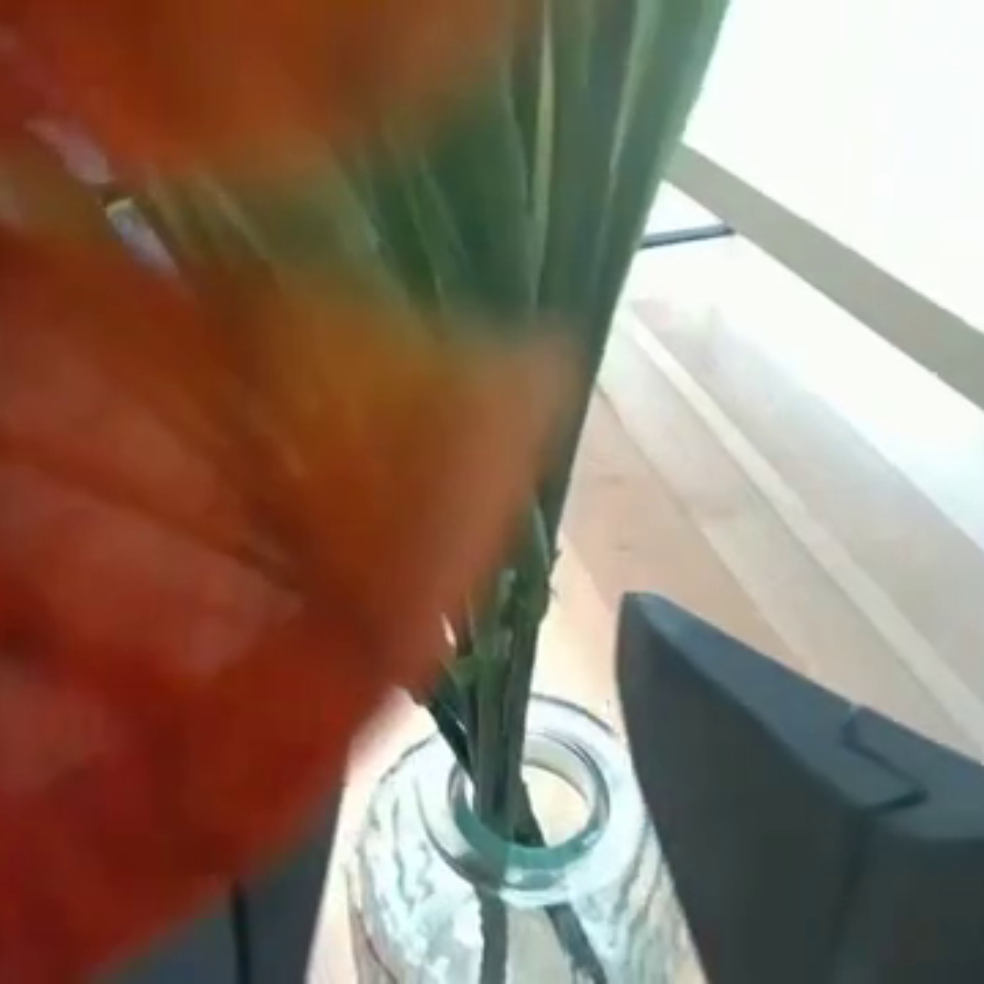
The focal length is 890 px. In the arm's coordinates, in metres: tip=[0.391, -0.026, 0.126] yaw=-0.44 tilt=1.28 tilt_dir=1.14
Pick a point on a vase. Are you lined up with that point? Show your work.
Vase: pixel (482, 906)
Where the gripper would land, going straight down: (490, 722)
Offset right in the picture ≈ 0.000 m
Offset up in the picture ≈ -0.007 m
Picture right, in the arm's axes = (cos(yaw), sin(yaw)) = (cos(-0.44), sin(-0.44)) = (0.905, -0.426)
Picture up, in the arm's axes = (-sin(yaw), cos(yaw)) = (0.426, 0.905)
Move = offset right · picture right + offset up · picture up = 0.000 · (0.905, -0.426) + (-0.007) · (0.426, 0.905) = (-0.003, -0.006) m
New position = tip + move = (0.391, -0.026) + (-0.003, -0.006) = (0.388, -0.032) m
Length of the move = √((-0.003)² + (-0.006)²) = 0.007 m
Lined up (within 0.02 m)? 0.007 < 0.02, so yes
